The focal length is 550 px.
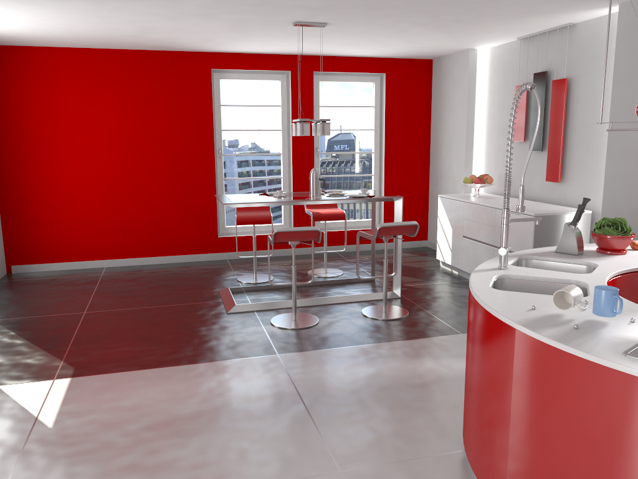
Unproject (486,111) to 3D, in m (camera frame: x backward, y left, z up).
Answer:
(-6.73, -2.05, 1.55)

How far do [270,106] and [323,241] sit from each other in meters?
1.92

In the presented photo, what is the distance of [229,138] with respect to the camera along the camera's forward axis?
23.4 feet

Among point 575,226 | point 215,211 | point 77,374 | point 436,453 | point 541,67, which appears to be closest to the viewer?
point 436,453

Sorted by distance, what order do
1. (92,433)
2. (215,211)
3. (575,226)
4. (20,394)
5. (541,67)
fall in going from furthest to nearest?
(215,211) > (541,67) > (20,394) > (575,226) > (92,433)

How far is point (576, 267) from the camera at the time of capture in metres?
3.03

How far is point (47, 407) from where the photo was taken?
326 cm

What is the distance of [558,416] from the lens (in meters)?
1.85

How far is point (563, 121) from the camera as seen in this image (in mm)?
5374

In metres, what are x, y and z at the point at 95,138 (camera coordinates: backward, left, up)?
(-6.58, 2.67, 1.20)

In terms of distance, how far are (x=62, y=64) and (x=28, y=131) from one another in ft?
2.83

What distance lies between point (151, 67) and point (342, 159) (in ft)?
8.83

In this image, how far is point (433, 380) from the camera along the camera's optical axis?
11.8ft

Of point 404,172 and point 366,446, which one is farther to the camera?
point 404,172

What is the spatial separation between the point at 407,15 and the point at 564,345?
12.5 ft

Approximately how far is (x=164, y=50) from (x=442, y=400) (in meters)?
5.29

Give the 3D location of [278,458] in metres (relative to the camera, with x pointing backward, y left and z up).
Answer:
(-2.73, 0.20, -1.08)

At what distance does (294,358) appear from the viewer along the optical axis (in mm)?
3968

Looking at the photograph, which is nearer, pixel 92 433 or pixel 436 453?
pixel 436 453

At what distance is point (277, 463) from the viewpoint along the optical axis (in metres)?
2.68

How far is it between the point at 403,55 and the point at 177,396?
5447 millimetres

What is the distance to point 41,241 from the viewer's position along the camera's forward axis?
261 inches
